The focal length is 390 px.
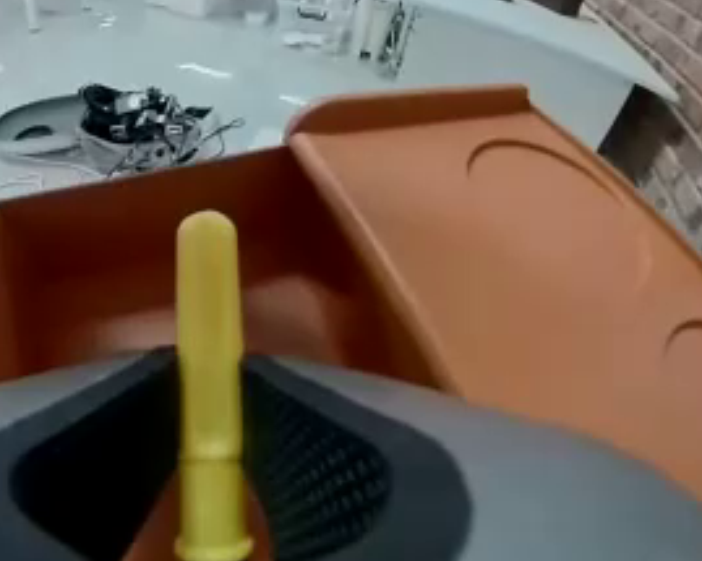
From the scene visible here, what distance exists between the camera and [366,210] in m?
0.130

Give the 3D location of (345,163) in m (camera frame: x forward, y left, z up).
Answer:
(0.140, 0.001, 0.041)

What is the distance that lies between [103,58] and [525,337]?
7.148 ft

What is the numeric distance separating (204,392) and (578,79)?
883 mm

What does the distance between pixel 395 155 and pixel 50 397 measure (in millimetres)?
135

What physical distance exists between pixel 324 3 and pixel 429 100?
2.395 meters

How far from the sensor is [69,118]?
1123mm

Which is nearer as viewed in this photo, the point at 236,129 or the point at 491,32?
the point at 491,32

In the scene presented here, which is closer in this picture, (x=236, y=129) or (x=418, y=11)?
(x=418, y=11)

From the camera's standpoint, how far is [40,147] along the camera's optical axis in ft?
3.341

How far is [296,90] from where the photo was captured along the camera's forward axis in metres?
1.721

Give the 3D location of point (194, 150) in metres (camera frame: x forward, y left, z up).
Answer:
(1.255, 0.538, 0.449)

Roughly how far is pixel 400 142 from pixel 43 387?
14.6 centimetres

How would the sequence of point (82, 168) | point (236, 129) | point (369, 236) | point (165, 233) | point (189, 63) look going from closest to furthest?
point (369, 236)
point (165, 233)
point (82, 168)
point (236, 129)
point (189, 63)

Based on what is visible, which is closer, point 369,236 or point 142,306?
point 369,236

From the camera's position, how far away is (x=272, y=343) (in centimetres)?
16.6

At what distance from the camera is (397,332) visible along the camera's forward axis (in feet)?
0.402

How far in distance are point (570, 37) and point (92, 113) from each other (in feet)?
4.589

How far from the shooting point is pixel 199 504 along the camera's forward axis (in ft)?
0.339

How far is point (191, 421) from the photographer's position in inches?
4.21

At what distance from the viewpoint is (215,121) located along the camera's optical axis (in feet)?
4.711

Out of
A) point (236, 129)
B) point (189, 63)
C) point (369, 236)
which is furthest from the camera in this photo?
point (189, 63)

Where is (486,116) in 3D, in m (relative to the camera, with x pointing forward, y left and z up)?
(0.187, -0.070, 0.075)
